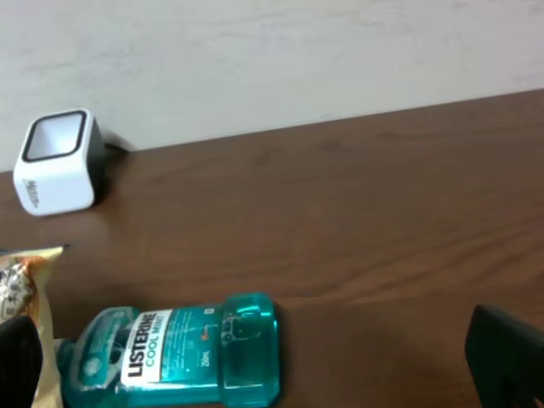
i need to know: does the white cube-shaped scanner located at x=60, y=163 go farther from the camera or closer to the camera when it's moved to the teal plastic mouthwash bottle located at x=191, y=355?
closer
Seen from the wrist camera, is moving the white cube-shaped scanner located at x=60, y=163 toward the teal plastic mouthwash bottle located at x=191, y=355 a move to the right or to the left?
right
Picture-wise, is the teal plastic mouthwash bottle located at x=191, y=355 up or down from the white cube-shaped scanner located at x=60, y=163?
down
